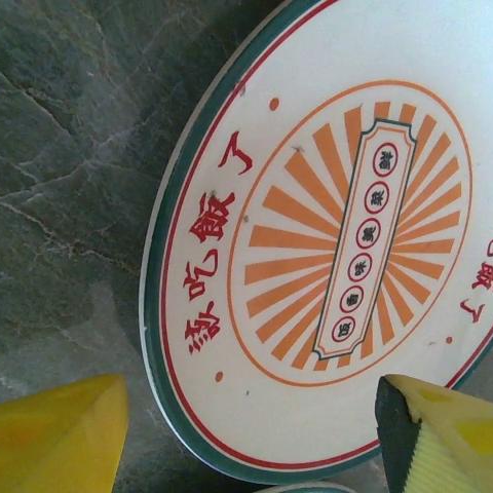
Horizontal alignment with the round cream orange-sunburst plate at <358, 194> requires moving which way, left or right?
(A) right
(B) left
A
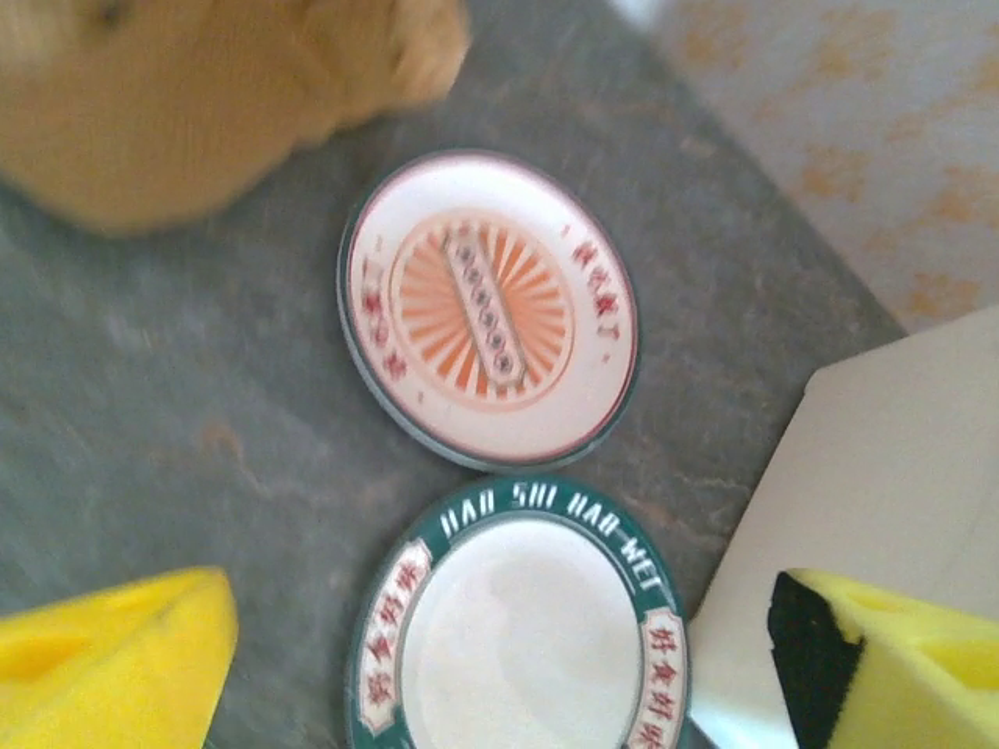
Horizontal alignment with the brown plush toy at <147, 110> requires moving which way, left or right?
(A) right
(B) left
B
